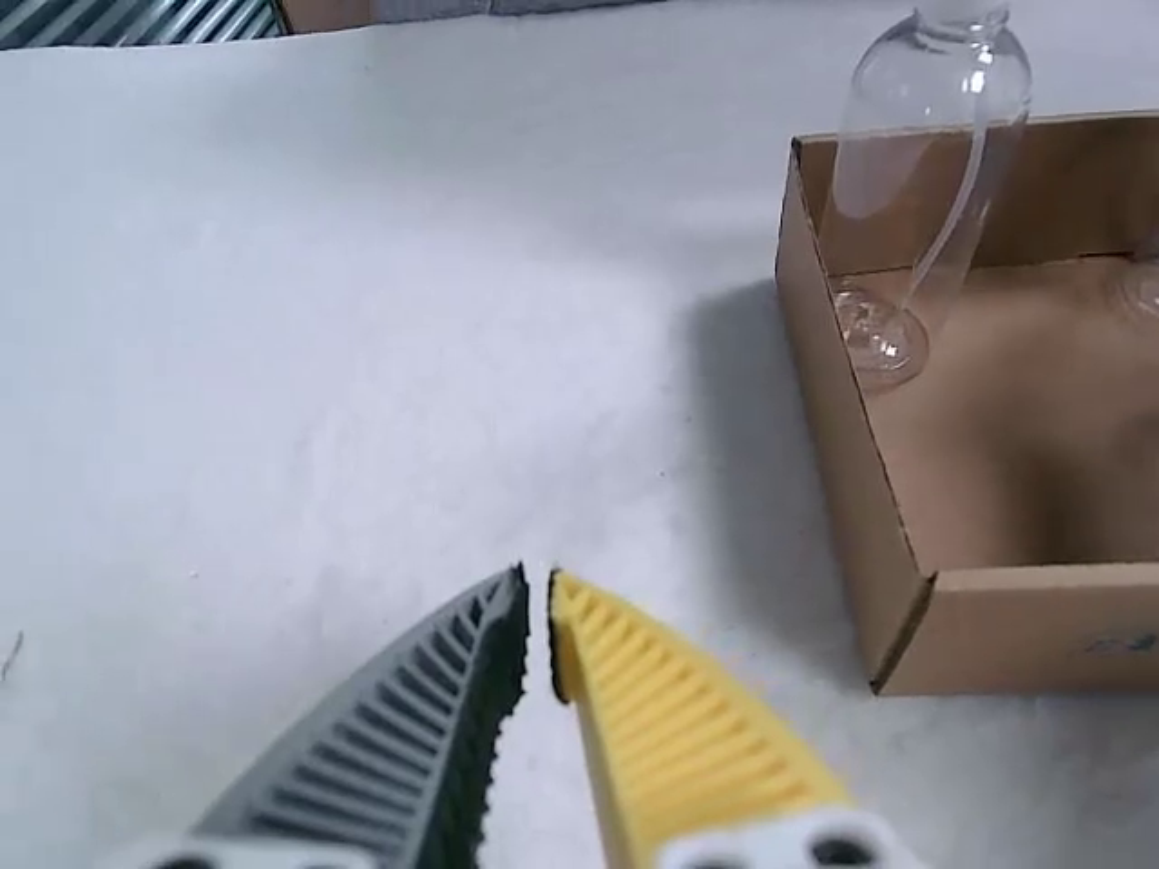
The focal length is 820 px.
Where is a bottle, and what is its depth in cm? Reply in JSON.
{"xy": [948, 67], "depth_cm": 19.0}
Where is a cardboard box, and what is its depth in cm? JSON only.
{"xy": [991, 487], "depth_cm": 22.8}
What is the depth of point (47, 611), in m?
0.23
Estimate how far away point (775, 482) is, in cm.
23.8
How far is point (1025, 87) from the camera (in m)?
0.19
